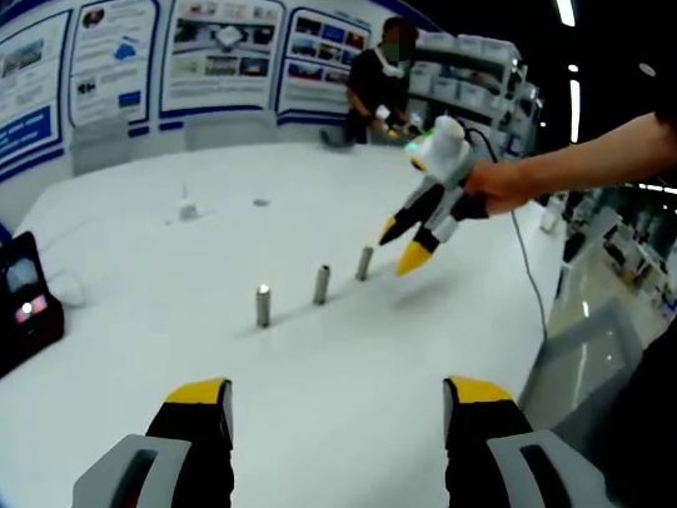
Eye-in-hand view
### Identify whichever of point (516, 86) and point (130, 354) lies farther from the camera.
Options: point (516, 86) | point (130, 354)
point (516, 86)

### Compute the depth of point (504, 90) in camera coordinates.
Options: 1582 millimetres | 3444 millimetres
1582 millimetres

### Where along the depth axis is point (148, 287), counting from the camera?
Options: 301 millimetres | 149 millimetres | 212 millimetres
301 millimetres

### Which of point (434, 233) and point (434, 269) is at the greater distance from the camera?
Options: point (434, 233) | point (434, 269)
point (434, 269)

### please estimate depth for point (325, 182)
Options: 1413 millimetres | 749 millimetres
749 millimetres

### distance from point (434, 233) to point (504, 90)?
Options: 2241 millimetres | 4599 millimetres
2241 millimetres

